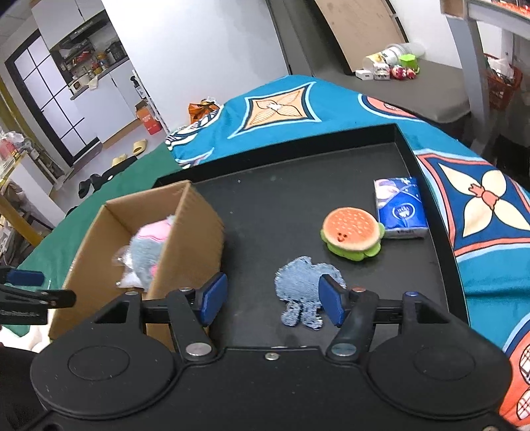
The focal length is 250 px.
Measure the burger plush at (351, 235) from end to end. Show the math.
Physical span ~ 5.1 cm
Endpoints: (343, 257), (361, 209)
Span in pixels = sqrt((361 - 343)**2 + (257 - 209)**2) = 51 px
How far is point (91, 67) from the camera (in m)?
1.850
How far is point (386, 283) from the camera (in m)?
0.216
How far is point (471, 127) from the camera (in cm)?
43.9
